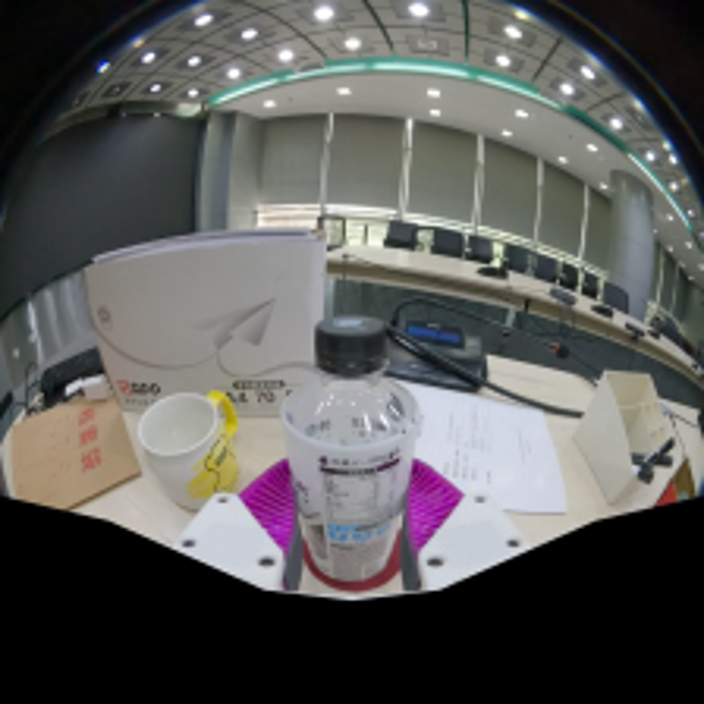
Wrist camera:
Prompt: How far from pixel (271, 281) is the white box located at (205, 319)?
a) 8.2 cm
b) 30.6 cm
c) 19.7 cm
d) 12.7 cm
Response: a)

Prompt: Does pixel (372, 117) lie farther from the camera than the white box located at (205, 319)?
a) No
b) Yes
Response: b)

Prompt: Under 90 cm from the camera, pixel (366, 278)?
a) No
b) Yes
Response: a)

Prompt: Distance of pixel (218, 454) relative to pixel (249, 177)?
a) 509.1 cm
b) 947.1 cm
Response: a)

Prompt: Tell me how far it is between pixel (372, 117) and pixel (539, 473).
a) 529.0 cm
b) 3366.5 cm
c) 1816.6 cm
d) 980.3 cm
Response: a)

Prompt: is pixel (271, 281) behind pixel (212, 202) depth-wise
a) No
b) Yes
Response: a)

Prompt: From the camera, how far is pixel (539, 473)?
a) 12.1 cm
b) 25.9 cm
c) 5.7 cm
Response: b)

